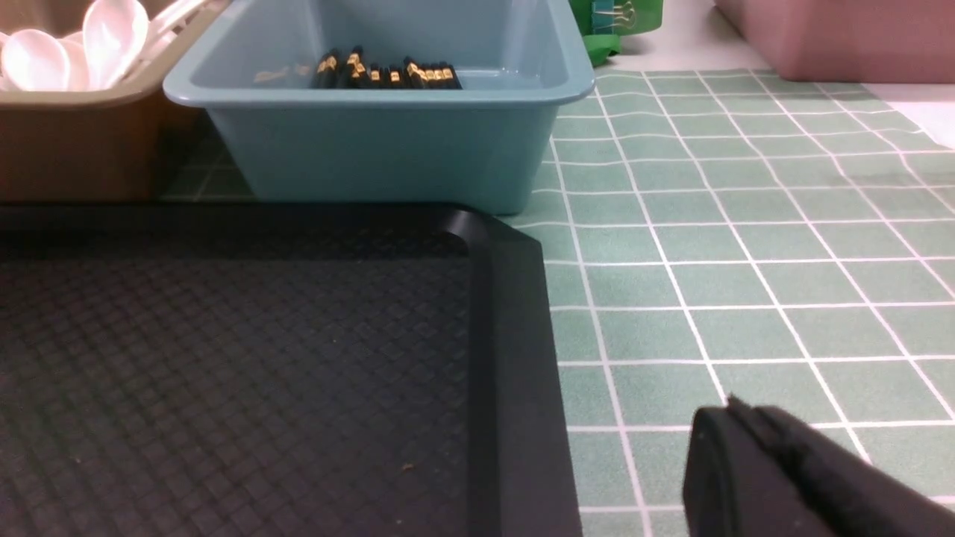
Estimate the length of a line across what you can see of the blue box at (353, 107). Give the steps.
Actual span ≈ 18.3 cm
Opposite edges: (202, 107), (559, 107)
Span in pixels = 559 − 202 = 357 px
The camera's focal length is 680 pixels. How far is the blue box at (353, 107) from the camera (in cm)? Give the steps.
Depth = focal length × actual span ÷ span in pixels = 680 × 18.3 ÷ 357 = 34.9 cm
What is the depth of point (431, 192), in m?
0.407
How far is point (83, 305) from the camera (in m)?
0.347
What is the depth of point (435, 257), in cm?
38.2
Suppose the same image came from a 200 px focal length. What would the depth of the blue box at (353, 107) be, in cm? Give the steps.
Depth = focal length × actual span ÷ span in pixels = 200 × 18.3 ÷ 357 = 10.3 cm
